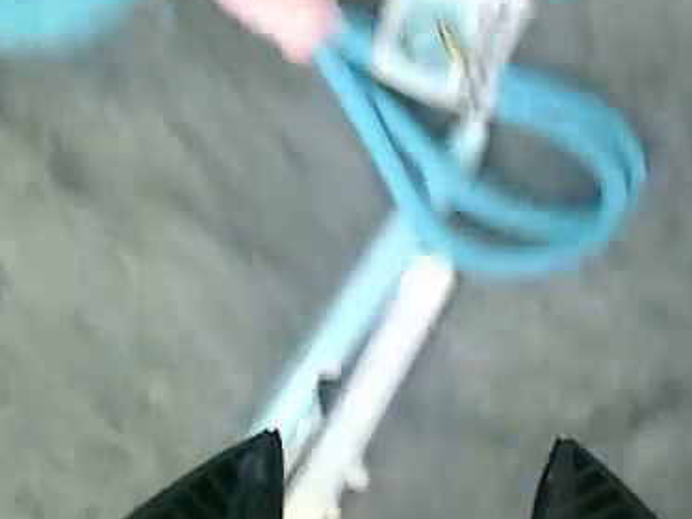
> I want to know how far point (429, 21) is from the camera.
It's roughly 19.8 cm from the lens.
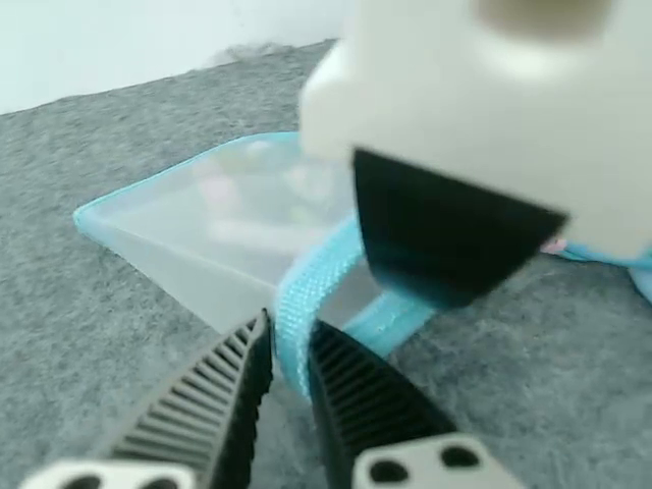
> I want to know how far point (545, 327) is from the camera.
It's roughly 20.7 cm from the lens.
